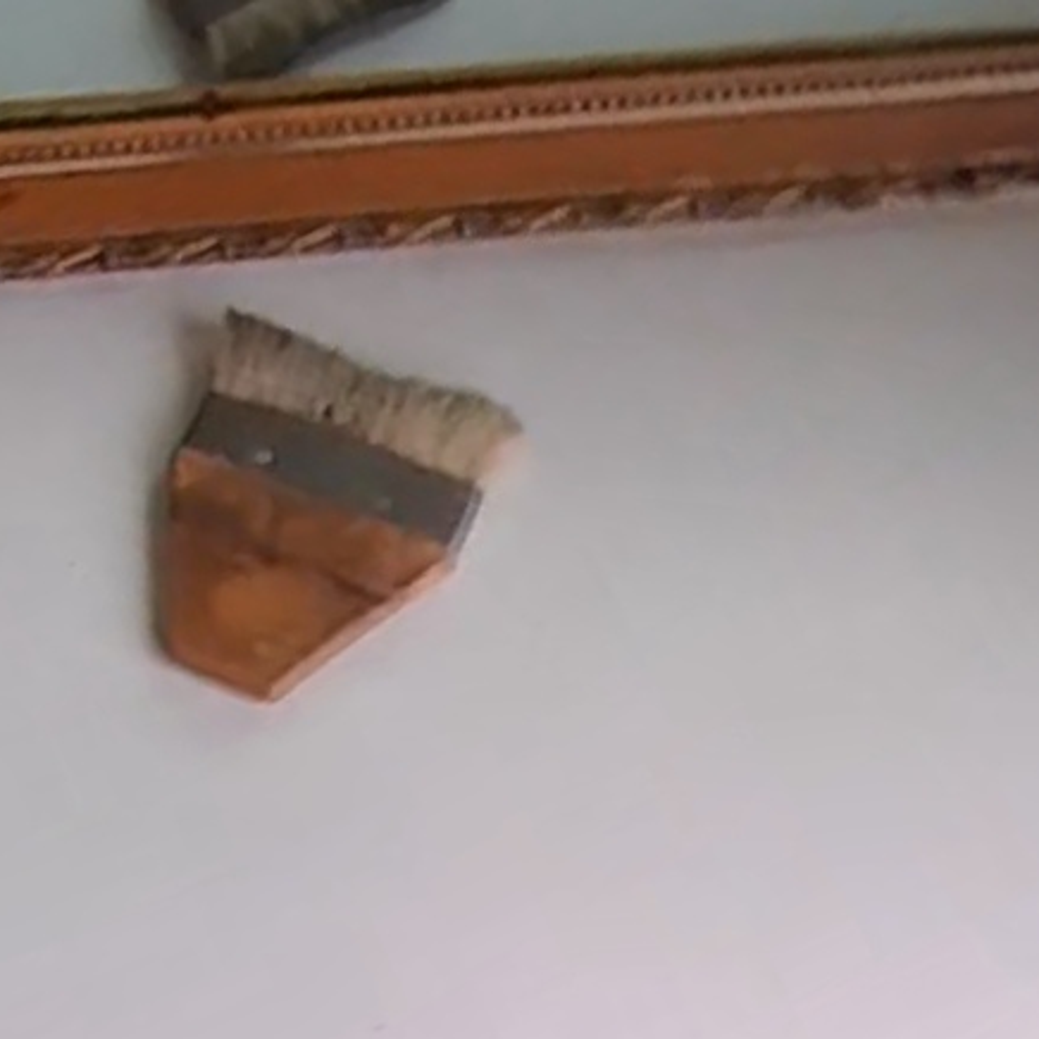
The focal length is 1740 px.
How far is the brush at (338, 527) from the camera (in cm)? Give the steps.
Edges: (373, 367), (249, 697)
Actual span parallel to the image plane ≈ 12.2 cm
Apparent span = sqrt((373 - 249)^2 + (697 - 367)^2) = 353 px
Distance from the camera = focal length * actual span / apparent span = 1740 * 12.2 / 353 = 60.1 cm
